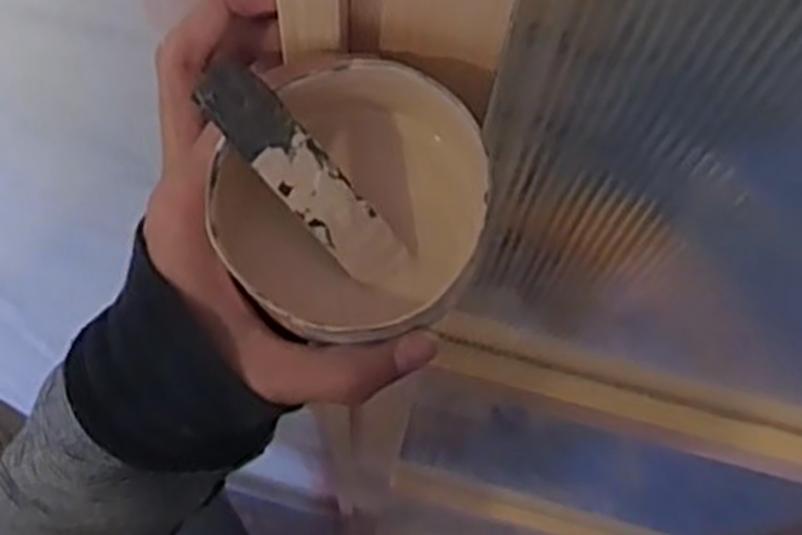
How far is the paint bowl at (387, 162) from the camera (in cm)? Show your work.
Edge pixels: (346, 58), (346, 344)
Physical size ~ 9.2 cm
Size in pixels = 344 - 58 = 286 px
Focal length ~ 960 px
Distance from the camera = focal length * physical size / size in pixels = 960 * 9.2 / 286 = 30.9 cm
